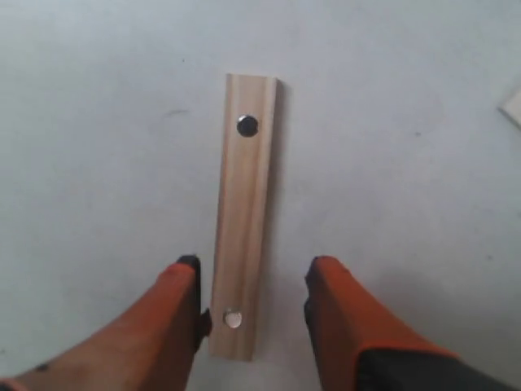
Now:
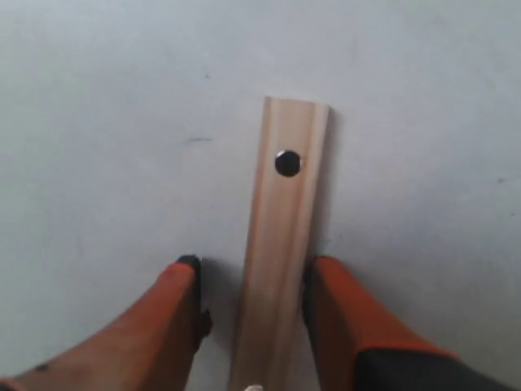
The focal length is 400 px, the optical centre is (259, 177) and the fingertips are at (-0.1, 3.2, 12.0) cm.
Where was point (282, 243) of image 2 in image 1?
[246, 194]
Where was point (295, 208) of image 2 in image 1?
[255, 163]
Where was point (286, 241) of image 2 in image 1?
[249, 192]
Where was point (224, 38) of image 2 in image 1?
[194, 29]
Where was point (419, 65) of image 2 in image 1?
[346, 40]
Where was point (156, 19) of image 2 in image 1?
[141, 17]
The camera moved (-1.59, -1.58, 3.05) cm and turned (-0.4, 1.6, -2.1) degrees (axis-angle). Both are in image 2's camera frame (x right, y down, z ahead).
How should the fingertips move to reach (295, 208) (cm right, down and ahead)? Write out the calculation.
In image 1: (255, 163)
Lens distortion: small
Without the rotation = (255, 163) rotated by (0.4, -1.6, 2.1) degrees = (244, 160)
Shift in x = 244 - 295 = -51 px
Pixels from centre = 244 - 259 = -15 px
Depth = (focal length × move right - pixels from centre × move ahead) / shift = (400 × (-1.59) - (-15) × 3.05) / (-51) = (-636 - (-45.75)) / (-51) = -590.25 / (-51) = 11.6 cm
Right of the camera = (x - centre x) × depth / focal length = (295 - 259) × 11.6 / 400 = 1.0 cm
Down from the camera = (y - centre y) × depth / focal length = (208 - 177) × 11.6 / 400 = 0.9 cm
Offset = (right, down, depth) - fingertips = (1.0, 0.9, 11.6) - (-0.1, 3.2, 12.0) = (1.1, -2.3, -0.4) cm
Would closing now pinch that exact spot? no
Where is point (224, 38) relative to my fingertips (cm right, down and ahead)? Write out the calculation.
In image 1: (194, 29)
Lens distortion: small
Without the rotation = (194, 29) rotated by (0.4, -1.6, 2.1) degrees = (188, 23)
Shift in x = 188 - 224 = -36 px
Pixels from centre = 188 - 259 = -71 px
Depth = (focal length × move right - pixels from centre × move ahead) / shift = (400 × (-1.59) - (-71) × 3.05) / (-36) = (-636 - (-216.55)) / (-36) = -419.45 / (-36) = 11.7 cm
Right of the camera = (x - centre x) × depth / focal length = (224 - 259) × 11.7 / 400 = -1.0 cm
Down from the camera = (y - centre y) × depth / focal length = (38 - 177) × 11.7 / 400 = -4.1 cm
Offset = (right, down, depth) - fingertips = (-1.0, -4.1, 11.7) - (-0.1, 3.2, 12.0) = (-0.9, -7.3, -0.3) cm
Would closing now pinch that exact spot? no
